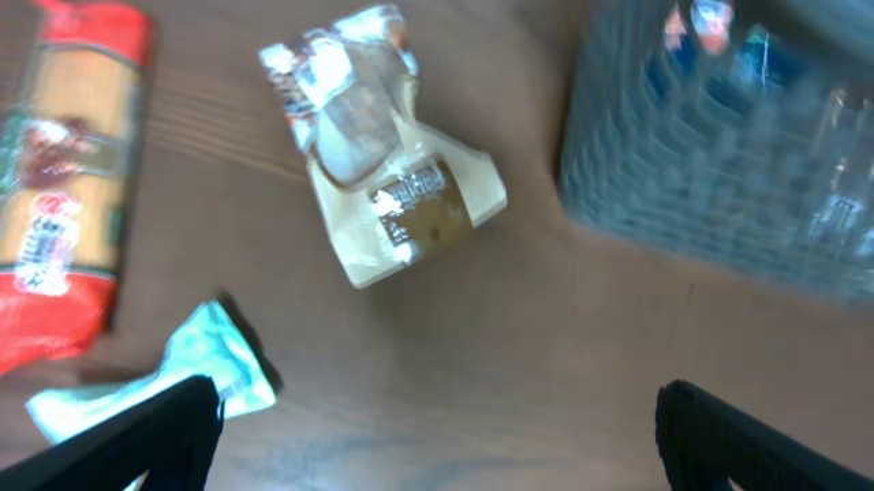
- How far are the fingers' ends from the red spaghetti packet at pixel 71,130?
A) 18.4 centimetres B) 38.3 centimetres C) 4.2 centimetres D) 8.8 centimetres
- B
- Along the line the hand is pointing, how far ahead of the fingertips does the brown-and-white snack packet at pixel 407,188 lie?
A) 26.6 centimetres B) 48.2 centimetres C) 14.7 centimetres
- A
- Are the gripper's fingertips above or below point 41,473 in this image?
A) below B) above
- B
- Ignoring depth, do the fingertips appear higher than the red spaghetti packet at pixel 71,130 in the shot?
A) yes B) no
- B
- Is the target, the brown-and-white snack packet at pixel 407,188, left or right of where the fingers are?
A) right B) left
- B
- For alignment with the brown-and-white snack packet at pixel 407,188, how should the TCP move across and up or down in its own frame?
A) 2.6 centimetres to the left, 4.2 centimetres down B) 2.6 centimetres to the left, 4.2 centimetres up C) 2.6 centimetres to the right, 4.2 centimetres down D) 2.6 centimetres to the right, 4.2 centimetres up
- A
